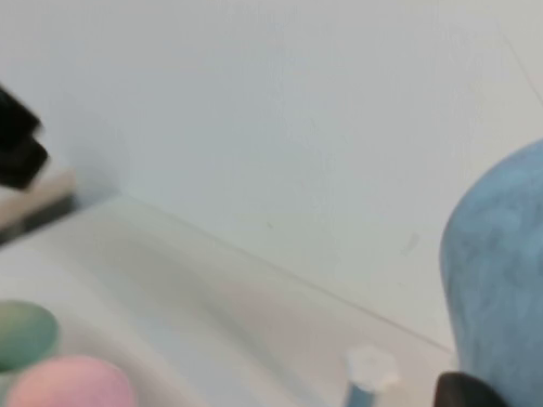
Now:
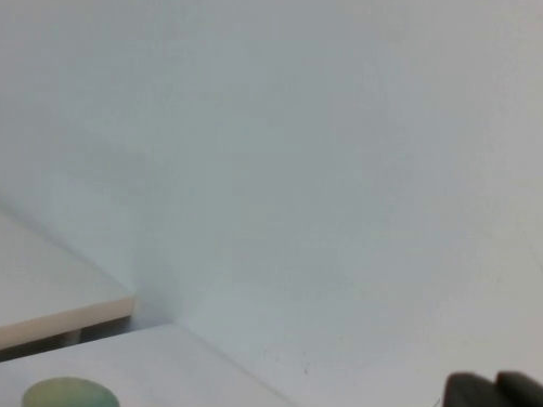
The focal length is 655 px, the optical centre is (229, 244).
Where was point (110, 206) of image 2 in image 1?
[13, 72]
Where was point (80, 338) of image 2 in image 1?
[22, 227]
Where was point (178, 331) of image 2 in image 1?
[123, 205]
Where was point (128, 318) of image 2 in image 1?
[69, 196]
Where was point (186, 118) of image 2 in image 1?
out of view
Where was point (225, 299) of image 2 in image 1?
[168, 160]
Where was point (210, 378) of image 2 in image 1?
[167, 253]
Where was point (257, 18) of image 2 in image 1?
out of view
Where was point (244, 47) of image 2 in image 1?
out of view
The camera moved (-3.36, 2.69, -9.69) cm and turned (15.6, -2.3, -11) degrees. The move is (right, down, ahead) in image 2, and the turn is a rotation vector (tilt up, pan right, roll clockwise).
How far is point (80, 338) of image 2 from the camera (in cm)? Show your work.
In image 1: (22, 227)
Lens distortion: small
Corrected for the turn = (22, 227) rotated by (-15.6, 2.3, 11) degrees = (36, 369)
Shift in x = 36 - 80 = -44 px
Pixels from centre = 36 - 229 = -193 px
Depth = (focal length · move right - pixels from centre · move ahead) / shift = (655 · (-3.36) - (-193) · (-9.69)) / (-44) = (-2200.8 - 1870.17) / (-44) = -4070.97 / (-44) = 92.5 cm
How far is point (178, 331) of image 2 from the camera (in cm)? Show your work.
In image 1: (123, 205)
Lens distortion: small
Corrected for the turn = (123, 205) rotated by (-15.6, 2.3, 11) degrees = (140, 367)
Shift in x = 140 - 178 = -38 px
Pixels from centre = 140 - 229 = -89 px
Depth = (focal length · move right - pixels from centre · move ahead) / shift = (655 · (-3.36) - (-89) · (-9.69)) / (-38) = (-2200.8 - 862.41) / (-38) = -3063.21 / (-38) = 80.6 cm
